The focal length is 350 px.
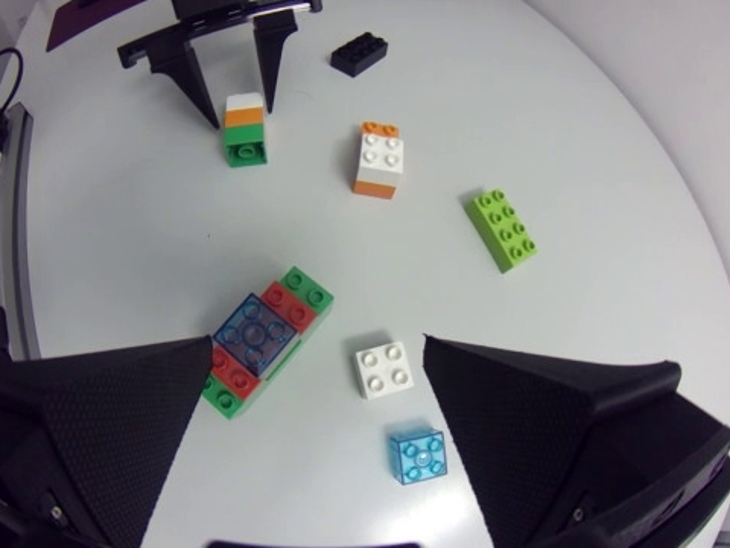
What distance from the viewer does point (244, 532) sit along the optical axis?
17.9 cm

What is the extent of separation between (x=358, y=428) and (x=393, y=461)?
0.034 m

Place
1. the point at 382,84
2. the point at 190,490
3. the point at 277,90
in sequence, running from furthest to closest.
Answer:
the point at 382,84
the point at 277,90
the point at 190,490

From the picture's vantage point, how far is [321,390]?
220mm

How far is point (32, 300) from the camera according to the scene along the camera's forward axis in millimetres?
195

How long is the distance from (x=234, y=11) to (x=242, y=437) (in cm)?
29.9

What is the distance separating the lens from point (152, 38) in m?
0.172

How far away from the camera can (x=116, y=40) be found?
0.306m

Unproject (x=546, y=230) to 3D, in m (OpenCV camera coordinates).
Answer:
(0.171, -0.038, 0.291)

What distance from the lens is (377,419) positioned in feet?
0.721

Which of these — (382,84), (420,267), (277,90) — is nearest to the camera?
(420,267)

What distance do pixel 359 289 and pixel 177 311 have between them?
13.2cm

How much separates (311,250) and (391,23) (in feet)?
1.114

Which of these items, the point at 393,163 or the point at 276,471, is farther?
the point at 393,163

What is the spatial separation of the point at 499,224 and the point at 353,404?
0.570ft

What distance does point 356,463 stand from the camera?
0.682ft

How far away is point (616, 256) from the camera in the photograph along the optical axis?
299mm

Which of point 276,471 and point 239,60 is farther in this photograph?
point 239,60

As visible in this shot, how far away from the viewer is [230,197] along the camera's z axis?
0.832 ft

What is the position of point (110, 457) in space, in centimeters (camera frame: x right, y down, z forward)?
(-5.1, 4.0, 5.0)

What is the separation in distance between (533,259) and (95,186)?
1.309 feet

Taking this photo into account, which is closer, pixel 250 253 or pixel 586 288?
pixel 250 253

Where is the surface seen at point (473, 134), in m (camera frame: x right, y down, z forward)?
(0.111, -0.136, 0.314)
